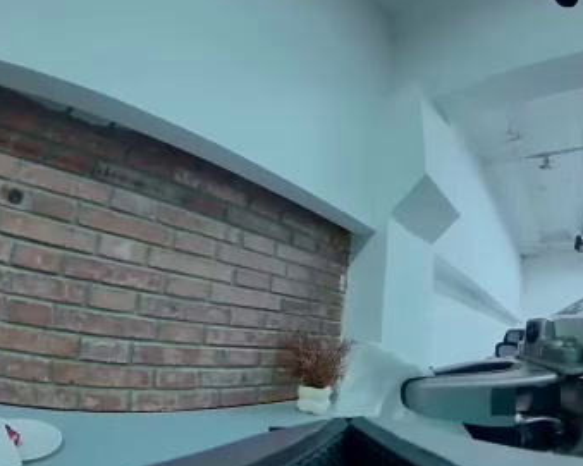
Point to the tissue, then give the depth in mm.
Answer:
(374, 368), 147 mm

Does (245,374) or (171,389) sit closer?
(171,389)

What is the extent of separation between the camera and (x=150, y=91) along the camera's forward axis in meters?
0.582

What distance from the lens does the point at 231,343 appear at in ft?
2.317

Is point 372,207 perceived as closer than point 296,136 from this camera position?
No

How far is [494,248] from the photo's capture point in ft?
7.975

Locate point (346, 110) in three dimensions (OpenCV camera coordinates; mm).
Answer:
(210, -512, 1049)

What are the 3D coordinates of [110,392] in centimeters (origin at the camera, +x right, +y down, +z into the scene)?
(-44.6, 34.5, 49.4)

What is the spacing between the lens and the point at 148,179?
67.8 cm

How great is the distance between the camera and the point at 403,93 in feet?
3.824

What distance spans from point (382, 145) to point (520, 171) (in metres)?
2.751

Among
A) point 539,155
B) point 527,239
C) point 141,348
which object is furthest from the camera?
point 527,239

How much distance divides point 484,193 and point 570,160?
124.8cm

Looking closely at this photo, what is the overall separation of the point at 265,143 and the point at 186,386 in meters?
0.697

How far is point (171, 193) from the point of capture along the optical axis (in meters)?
0.706

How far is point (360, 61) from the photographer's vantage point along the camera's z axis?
3.965 ft

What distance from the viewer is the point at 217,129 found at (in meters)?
0.675

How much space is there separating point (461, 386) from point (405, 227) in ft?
3.332
